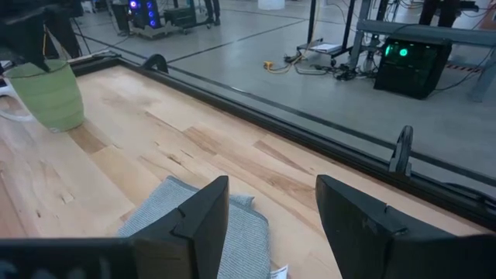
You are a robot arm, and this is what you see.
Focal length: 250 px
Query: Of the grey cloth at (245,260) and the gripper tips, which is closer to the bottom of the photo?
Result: The grey cloth at (245,260) is nearer the bottom of the photo than the gripper tips.
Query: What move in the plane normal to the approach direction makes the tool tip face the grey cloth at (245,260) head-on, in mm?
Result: Adjust 14 mm to the left and 126 mm down.
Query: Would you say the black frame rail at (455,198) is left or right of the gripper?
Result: Looks like right.
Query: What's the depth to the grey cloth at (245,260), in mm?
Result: Depth: 226 mm.
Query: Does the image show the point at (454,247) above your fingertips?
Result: No.
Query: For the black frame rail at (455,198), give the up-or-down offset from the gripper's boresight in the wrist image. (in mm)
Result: Around 100 mm down, I think.
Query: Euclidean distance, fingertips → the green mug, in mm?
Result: Approximately 442 mm.
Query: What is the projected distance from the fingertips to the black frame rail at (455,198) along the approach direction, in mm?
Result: The black frame rail at (455,198): 138 mm.
